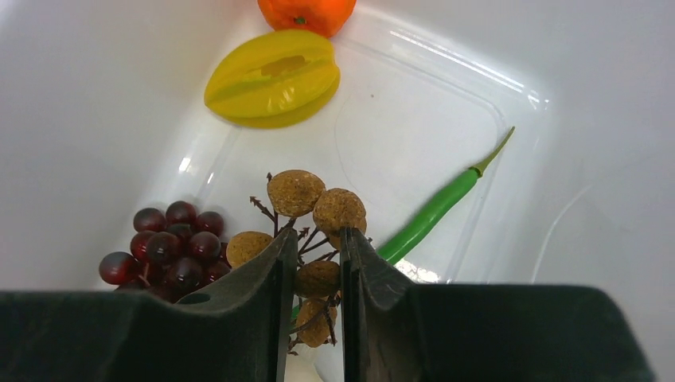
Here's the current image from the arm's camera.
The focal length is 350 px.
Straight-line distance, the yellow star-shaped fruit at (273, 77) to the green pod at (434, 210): 15 cm.
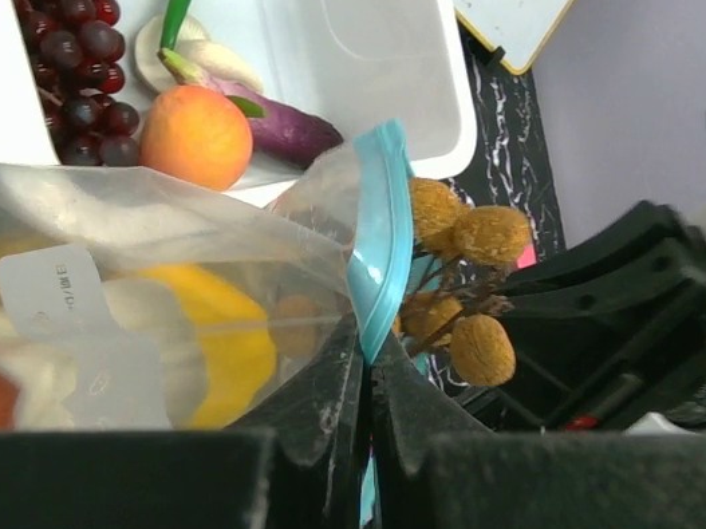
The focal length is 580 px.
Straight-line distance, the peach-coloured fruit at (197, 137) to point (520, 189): 51 cm.
